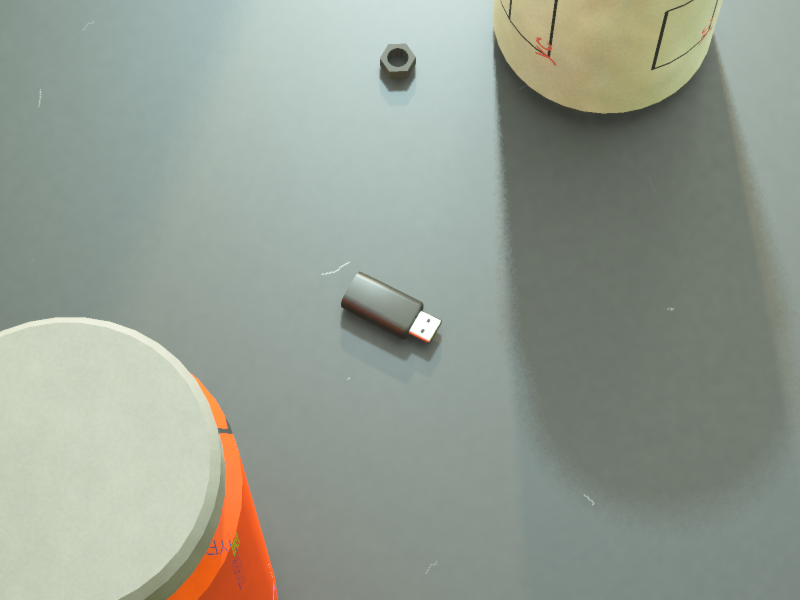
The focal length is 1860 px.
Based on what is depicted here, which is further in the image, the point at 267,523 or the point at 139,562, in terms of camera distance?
the point at 267,523

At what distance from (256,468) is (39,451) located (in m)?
0.15

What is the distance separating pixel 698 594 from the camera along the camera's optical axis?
51.4 centimetres

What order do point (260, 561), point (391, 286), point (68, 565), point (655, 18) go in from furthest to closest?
point (391, 286) → point (655, 18) → point (260, 561) → point (68, 565)

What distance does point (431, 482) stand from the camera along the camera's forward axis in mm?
526

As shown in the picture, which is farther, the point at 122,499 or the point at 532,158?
the point at 532,158

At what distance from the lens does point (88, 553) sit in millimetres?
374

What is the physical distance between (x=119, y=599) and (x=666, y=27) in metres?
0.24

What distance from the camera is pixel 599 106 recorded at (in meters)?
0.56

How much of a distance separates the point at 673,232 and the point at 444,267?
2.73 inches

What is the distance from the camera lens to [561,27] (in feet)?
1.72

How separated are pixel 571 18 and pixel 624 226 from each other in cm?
7.1

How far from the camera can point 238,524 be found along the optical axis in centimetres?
39.8

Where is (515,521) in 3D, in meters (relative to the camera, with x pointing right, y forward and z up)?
(0.032, 0.522, -0.062)

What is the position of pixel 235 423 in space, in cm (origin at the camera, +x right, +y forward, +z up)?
(-4.7, 53.3, -3.5)

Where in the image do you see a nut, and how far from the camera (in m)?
(395, 52), 0.575 m

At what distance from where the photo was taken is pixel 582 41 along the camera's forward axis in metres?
0.53

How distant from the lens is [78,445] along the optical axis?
0.38m
